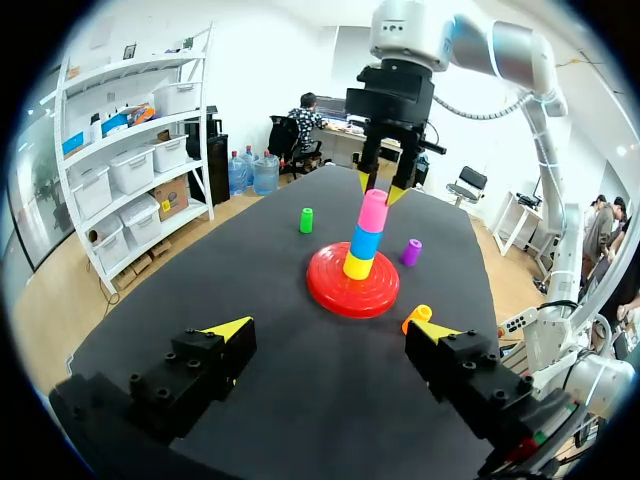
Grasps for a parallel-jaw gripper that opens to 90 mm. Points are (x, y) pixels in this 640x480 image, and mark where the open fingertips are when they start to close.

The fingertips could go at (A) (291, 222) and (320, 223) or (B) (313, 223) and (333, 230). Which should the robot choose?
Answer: A

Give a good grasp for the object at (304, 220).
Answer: [[296, 221], [316, 223]]

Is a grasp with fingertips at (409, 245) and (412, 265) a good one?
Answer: Yes

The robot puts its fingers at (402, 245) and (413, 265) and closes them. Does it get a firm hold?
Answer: Yes

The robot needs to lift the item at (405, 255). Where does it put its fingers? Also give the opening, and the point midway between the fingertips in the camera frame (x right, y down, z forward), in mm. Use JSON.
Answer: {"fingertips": [[400, 249], [420, 259]], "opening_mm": 52, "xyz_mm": [178, 23, 442]}

